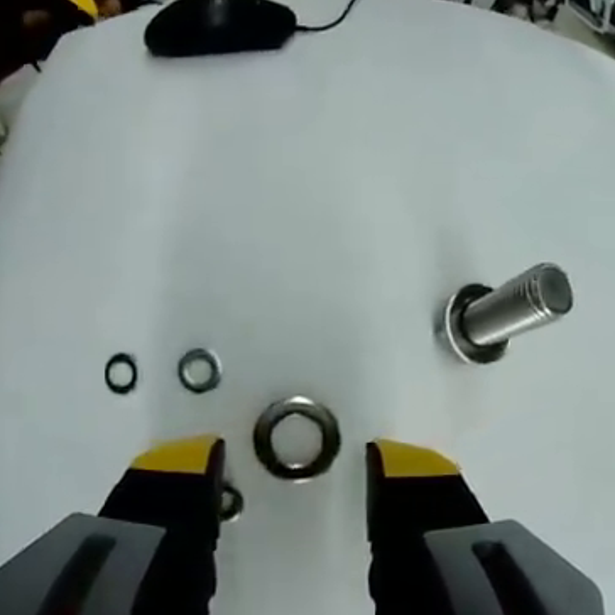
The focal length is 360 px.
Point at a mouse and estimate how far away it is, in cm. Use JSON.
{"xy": [212, 22], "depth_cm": 18.9}
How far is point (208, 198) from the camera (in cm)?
17.0
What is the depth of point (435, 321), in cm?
14.7
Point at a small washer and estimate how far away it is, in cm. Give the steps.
Location: (196, 355)
Opposite edges: (199, 348), (199, 392)
Size in the image = 392 - 348 = 44 px
Real size ~ 1.9 cm
Depth = focal length * real size / size in the image = 360 * 1.9 / 44 = 15.5 cm
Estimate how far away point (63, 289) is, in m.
0.16
